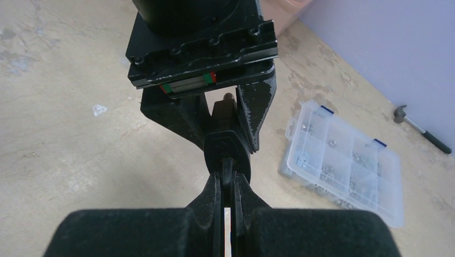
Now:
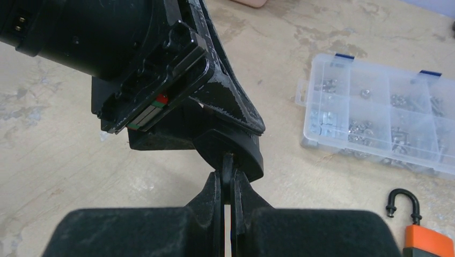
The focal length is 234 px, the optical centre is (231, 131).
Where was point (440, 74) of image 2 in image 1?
[385, 145]
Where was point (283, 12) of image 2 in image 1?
[283, 54]
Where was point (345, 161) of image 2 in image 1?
[309, 195]
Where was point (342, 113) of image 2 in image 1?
[318, 155]
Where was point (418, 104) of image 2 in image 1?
[369, 163]
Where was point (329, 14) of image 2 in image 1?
[317, 70]
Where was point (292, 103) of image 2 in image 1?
[277, 134]
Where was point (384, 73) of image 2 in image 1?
[351, 132]
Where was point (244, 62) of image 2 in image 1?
hidden
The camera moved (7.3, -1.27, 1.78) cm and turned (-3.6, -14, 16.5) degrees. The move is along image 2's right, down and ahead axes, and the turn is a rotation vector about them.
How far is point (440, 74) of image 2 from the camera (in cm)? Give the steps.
In image 1: (385, 145)
Lens distortion: small
Corrected for the turn = (385, 145) rotated by (3.6, 14, -16.5) degrees = (480, 68)
Disparity in x = 480 − 440 = 40 px
Pixels from centre = 480 − 231 = 249 px
Depth = (focal length × move right − pixels from centre × move ahead) ÷ disparity = (234 × 7.3 − 249 × 1.78) ÷ 40 = (1708.2 − 443.22) ÷ 40 = 1264.98 ÷ 40 = 31.6 cm
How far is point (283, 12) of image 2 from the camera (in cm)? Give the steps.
In image 1: (283, 54)
Lens distortion: small
Corrected for the turn = (283, 54) rotated by (3.6, 14, -16.5) degrees = (319, 9)
Disparity in x = 319 − 283 = 36 px
Pixels from centre = 319 − 231 = 88 px
Depth = (focal length × move right − pixels from centre × move ahead) ÷ disparity = (234 × 7.3 − 88 × 1.78) ÷ 36 = (1708.2 − 156.64) ÷ 36 = 1551.56 ÷ 36 = 43.1 cm
